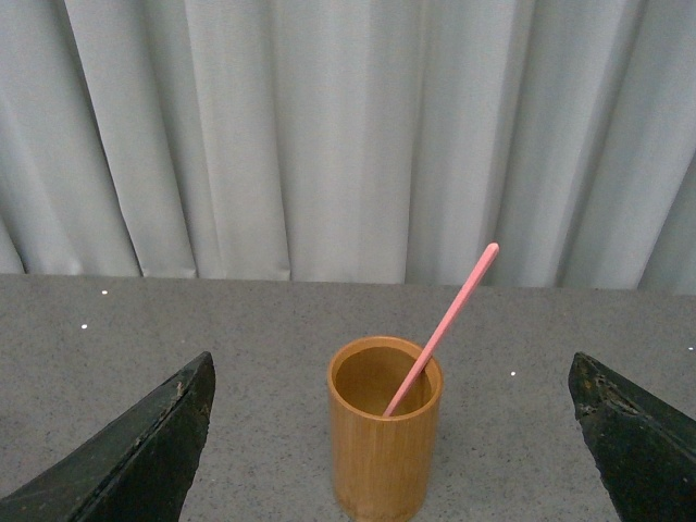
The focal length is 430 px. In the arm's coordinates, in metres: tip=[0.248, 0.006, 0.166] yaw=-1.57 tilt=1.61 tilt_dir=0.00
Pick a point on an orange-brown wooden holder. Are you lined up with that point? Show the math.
Orange-brown wooden holder: pixel (383, 454)
Spot straight below the gripper: below the image
Gap right in the image ≈ 0.010 m
Gap up in the image ≈ 0.121 m
Image right, in the arm's axes = (cos(yaw), sin(yaw)) = (cos(-1.57), sin(-1.57)) = (0.001, -1.000)
Image up, in the arm's axes = (-sin(yaw), cos(yaw)) = (1.000, 0.001)
Move = gap right × image right + gap up × image up = 0.010 × (0.001, -1.000) + 0.121 × (1.000, 0.001) = (0.121, -0.010) m
Goal = tip + move = (0.248, 0.006) + (0.121, -0.010) = (0.369, -0.004) m
Distance to move = √(0.121² + (-0.010)²) = 0.121 m
Lined up (within 0.02 m)? 0.121 ≥ 0.02, so no
